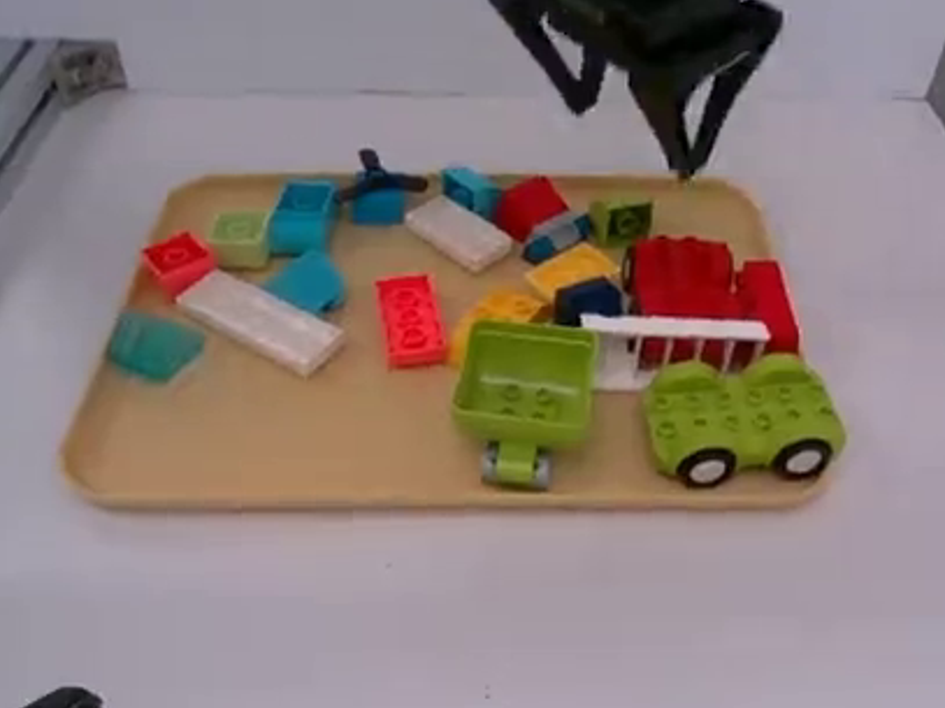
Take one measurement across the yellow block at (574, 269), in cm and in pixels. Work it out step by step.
Real span ≈ 4.9 cm
Endpoints: (532, 287), (607, 256)
Apparent span = sqrt((607 - 532)^2 + (287 - 256)^2) = 81 px
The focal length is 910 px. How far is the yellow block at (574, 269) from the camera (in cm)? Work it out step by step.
Depth = focal length * real span / apparent span = 910 * 4.9 / 81 = 55.0 cm
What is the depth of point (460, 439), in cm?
46.5
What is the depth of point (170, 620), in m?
0.393
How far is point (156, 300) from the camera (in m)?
0.524
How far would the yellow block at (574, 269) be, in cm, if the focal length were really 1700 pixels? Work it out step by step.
Depth = focal length * real span / apparent span = 1700 * 4.9 / 81 = 102.8 cm
